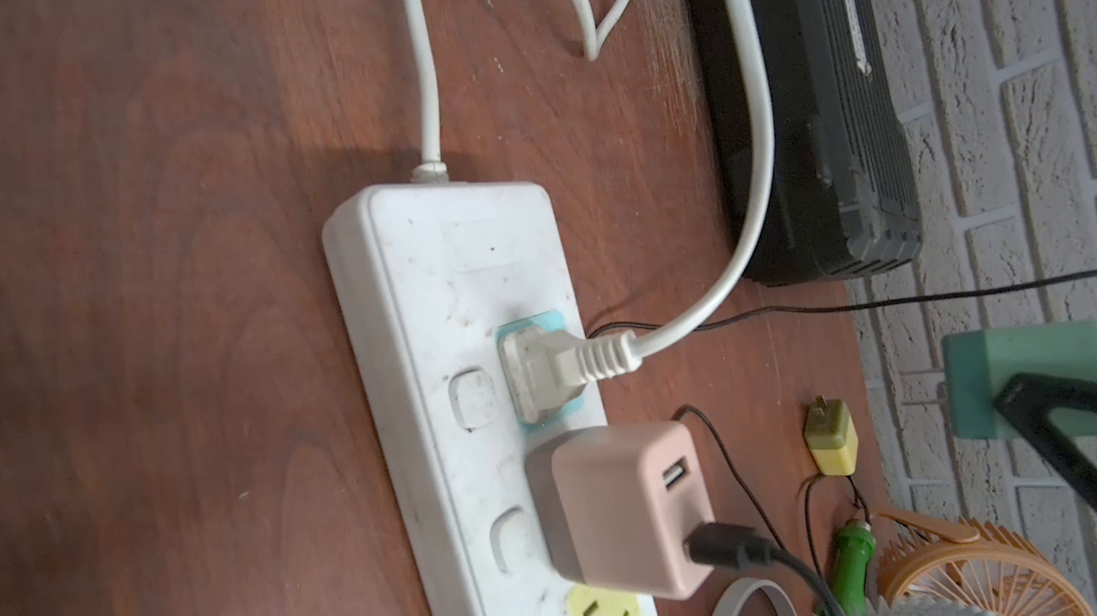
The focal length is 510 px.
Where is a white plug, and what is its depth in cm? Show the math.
Position in the image: (553, 361)
Edges: (508, 383), (635, 341)
Apparent size = sqrt((635 - 508)^2 + (383 - 341)^2) = 134 px
Real size ≈ 4.0 cm
Distance from the camera = focal length * real size / apparent size = 510 * 4.0 / 134 = 15.2 cm
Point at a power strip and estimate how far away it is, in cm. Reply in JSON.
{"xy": [447, 260], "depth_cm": 14.8}
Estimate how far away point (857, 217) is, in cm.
32.3
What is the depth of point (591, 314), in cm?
23.4
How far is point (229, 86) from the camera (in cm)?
13.5
